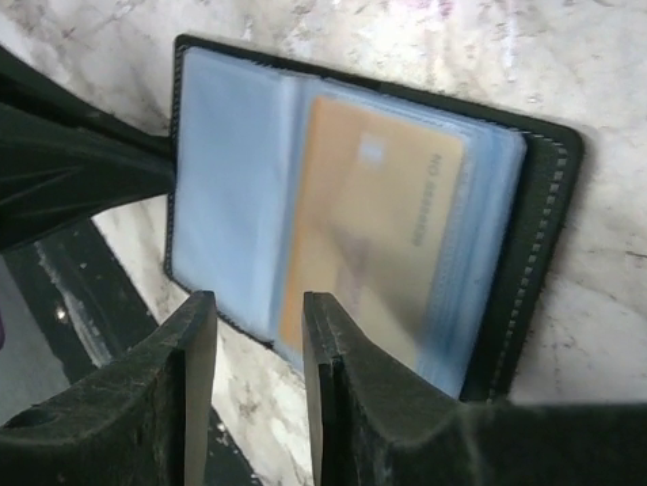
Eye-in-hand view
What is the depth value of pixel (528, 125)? Pixel (528, 125) sits about 0.139 m away.
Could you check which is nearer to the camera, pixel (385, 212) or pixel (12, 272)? That would be pixel (385, 212).
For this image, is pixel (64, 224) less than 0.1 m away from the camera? no
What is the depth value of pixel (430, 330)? Its depth is about 0.160 m.
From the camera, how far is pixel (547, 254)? Around 0.140 m.
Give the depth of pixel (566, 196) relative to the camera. The camera is 0.134 m from pixel (566, 196).
